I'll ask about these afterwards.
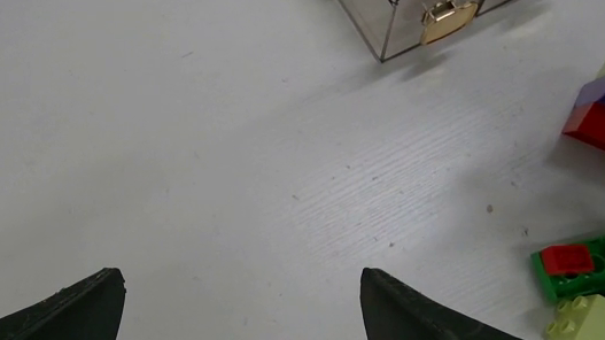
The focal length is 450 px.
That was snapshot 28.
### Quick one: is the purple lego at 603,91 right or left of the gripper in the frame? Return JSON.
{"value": "right"}

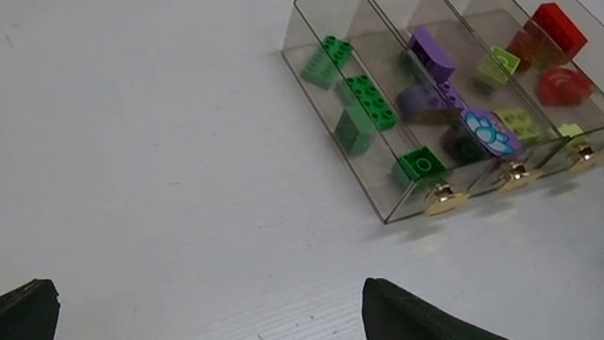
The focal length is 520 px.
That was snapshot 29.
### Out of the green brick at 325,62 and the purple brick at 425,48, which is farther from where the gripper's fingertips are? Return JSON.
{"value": "purple brick"}

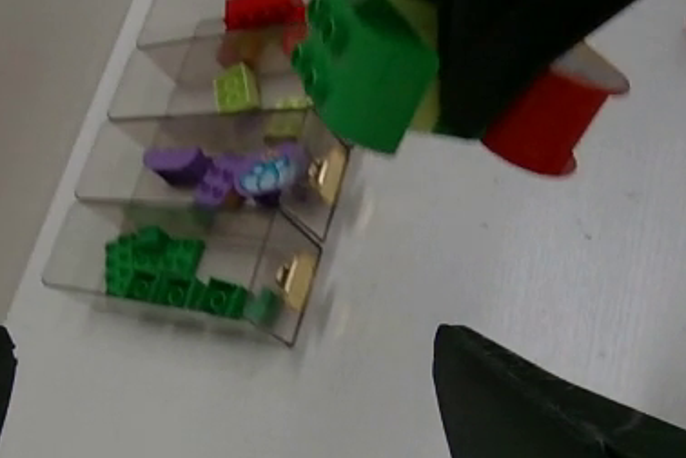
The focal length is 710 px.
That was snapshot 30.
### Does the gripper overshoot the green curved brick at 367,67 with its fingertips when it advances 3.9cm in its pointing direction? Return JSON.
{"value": false}

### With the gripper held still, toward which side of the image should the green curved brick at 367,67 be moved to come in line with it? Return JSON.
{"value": "left"}

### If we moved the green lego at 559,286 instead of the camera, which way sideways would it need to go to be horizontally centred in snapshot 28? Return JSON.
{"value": "left"}

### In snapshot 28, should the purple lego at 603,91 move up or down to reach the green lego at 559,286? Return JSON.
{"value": "down"}

